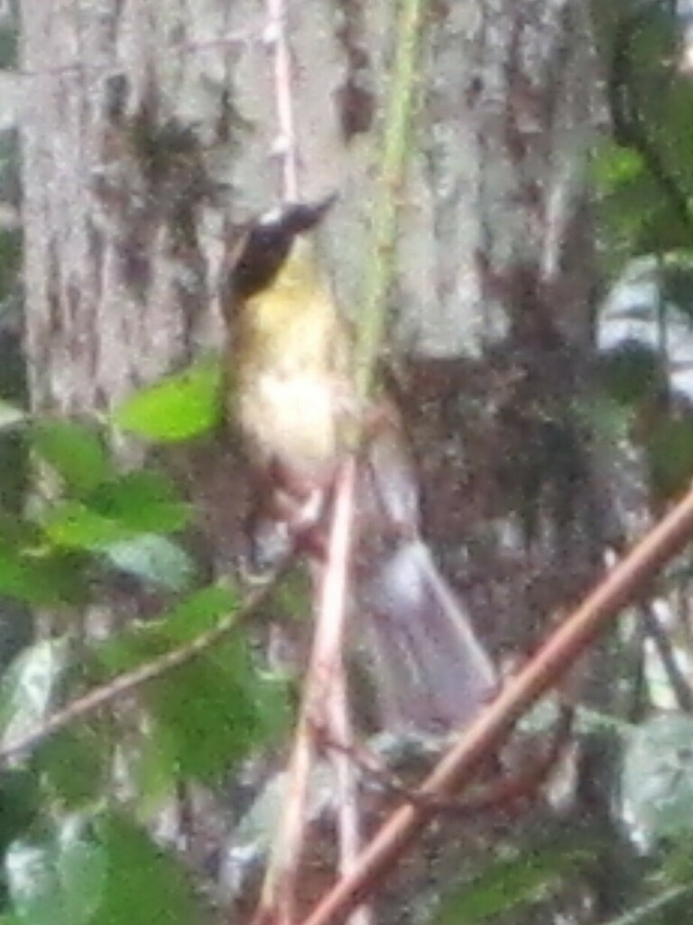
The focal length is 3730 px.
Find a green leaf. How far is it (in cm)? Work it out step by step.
Pixel: (201, 687)
Endpoints: (161, 619), (240, 758)
Size in the image = √((240 - 161)² + (758 - 619)²) = 160 px
True size ≈ 3.6 cm
Distance from the camera = focal length × true size / size in the image = 3730 × 3.6 / 160 = 83.9 cm
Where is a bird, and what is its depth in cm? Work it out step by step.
Pixel: (307, 459)
Endpoints: (244, 229), (448, 729)
Size in the image = √((448 - 244)² + (729 - 229)²) = 540 px
True size ≈ 11.3 cm
Distance from the camera = focal length × true size / size in the image = 3730 × 11.3 / 540 = 78.1 cm
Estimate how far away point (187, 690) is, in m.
0.85
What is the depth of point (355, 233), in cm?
105.9
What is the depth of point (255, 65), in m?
1.10
